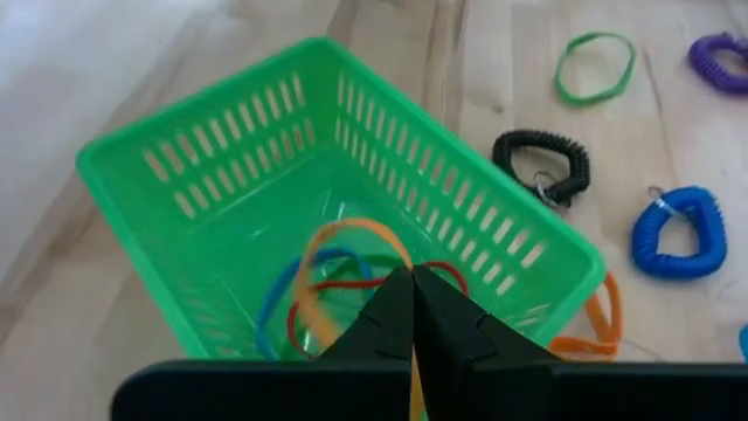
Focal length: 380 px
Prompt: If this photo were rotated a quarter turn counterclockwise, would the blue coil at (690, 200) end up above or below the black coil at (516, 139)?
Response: above

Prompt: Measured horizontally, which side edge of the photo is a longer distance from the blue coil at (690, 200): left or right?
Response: left

